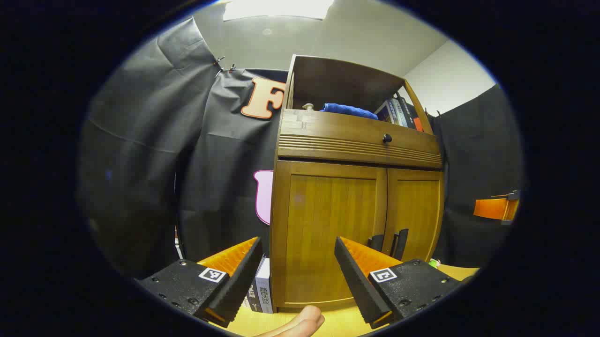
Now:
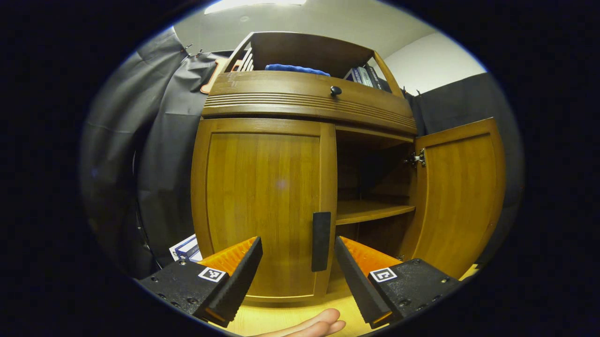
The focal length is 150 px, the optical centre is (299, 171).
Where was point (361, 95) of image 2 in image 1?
[403, 138]
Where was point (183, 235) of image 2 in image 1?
hidden
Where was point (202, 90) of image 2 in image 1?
[243, 112]
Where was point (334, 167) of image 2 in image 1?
[385, 203]
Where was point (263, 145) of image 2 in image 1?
[336, 188]
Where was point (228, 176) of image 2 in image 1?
[307, 212]
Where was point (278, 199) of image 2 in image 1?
[345, 229]
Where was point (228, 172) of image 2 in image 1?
[307, 209]
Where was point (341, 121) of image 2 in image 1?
[391, 165]
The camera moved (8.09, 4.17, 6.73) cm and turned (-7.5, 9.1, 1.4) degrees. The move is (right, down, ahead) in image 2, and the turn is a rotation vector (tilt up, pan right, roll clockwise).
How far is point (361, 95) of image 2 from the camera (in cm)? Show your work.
Same point in image 1: (403, 138)
Lens distortion: too large to triangulate
Depth ~ 26.7 cm
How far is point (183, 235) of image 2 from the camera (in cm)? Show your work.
Same point in image 1: hidden, so can't triangulate
Depth ~ 45.0 cm
